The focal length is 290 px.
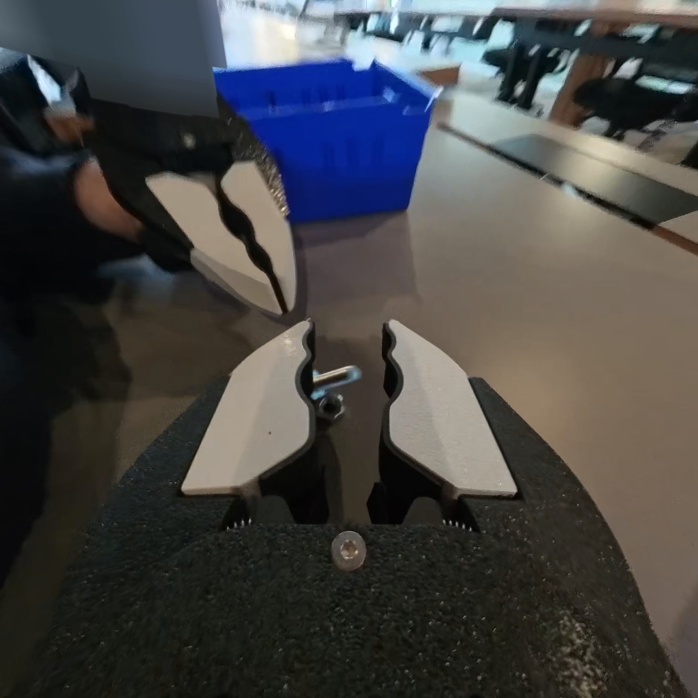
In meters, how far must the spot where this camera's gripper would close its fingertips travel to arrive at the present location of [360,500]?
0.090

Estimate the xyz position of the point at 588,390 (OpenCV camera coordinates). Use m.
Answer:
(0.153, 0.026, 0.187)

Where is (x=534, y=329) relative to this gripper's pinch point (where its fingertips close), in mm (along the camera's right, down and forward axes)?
(139, -4, 77)

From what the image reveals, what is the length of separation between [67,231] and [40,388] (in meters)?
0.115

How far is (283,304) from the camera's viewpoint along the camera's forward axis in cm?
17.8

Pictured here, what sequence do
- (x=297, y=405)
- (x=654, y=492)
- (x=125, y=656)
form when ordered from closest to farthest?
(x=125, y=656)
(x=297, y=405)
(x=654, y=492)

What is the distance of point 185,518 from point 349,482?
0.113 m

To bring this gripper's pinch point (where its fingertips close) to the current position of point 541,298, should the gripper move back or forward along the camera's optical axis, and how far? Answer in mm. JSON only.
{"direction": "forward", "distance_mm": 97}

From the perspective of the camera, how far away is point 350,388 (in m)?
0.194

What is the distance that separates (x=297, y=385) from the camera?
8.9cm

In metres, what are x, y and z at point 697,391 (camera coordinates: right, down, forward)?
(0.219, 0.027, 0.184)

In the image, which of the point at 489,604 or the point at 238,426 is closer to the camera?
the point at 489,604

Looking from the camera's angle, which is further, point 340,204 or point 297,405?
point 340,204

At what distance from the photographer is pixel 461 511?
0.198 ft

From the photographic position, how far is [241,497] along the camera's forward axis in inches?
2.40

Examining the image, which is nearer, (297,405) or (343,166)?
(297,405)

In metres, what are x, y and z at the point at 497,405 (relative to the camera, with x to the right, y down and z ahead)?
(0.041, 0.016, 0.081)

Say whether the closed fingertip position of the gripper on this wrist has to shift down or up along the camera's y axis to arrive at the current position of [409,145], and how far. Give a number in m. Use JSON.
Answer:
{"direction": "up", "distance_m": 0.179}

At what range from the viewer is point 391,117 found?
0.823 feet

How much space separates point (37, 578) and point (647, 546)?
0.932 ft

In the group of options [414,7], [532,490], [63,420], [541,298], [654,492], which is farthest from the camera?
[414,7]

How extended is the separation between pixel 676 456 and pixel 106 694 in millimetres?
244

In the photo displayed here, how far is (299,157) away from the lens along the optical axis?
264 mm

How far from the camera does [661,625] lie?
0.120 metres

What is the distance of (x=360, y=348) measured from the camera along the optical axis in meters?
0.214

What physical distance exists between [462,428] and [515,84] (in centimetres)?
286.6

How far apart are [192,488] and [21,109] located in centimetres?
112.9
